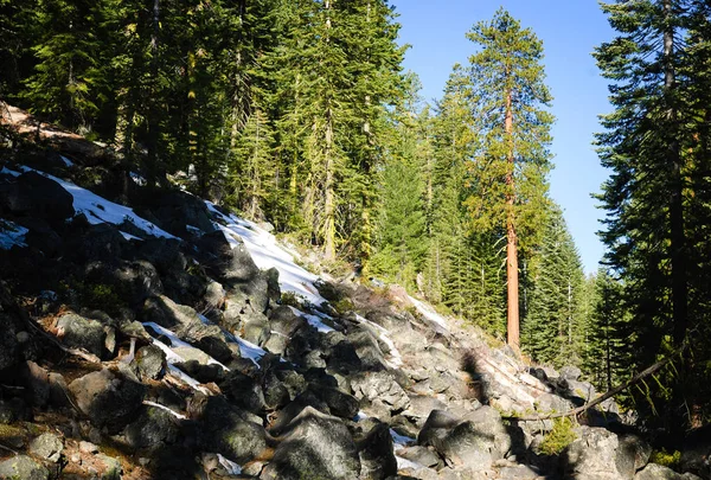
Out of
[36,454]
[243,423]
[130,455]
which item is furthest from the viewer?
[243,423]

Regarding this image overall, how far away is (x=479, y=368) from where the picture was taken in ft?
64.5

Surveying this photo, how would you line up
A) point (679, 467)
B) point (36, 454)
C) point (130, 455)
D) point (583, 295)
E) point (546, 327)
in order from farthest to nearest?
point (583, 295), point (546, 327), point (679, 467), point (130, 455), point (36, 454)

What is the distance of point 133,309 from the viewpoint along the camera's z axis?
9891 millimetres

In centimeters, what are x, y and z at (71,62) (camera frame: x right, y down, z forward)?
(-1100, -689, 1930)

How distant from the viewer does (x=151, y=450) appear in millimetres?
6871

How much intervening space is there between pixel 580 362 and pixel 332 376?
1938 inches

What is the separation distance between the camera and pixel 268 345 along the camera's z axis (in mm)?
13086

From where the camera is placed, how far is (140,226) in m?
14.6

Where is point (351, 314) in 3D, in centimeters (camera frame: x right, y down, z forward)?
(-16, 284, 1895)

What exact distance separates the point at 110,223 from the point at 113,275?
11.8 ft

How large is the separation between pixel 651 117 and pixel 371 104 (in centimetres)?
1470

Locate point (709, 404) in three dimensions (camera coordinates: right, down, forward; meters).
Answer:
(7.15, 3.33, 10.06)

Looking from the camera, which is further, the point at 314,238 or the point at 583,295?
the point at 583,295

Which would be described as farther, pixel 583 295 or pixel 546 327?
pixel 583 295

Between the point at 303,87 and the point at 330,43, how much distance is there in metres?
2.67

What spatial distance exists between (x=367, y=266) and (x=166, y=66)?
1443cm

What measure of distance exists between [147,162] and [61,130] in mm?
3727

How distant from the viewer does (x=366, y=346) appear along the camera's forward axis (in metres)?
15.3

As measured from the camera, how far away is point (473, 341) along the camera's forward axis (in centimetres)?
2380

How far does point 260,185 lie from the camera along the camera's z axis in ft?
99.3

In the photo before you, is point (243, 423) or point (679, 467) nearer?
point (243, 423)

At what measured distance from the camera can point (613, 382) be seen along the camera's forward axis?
4616cm
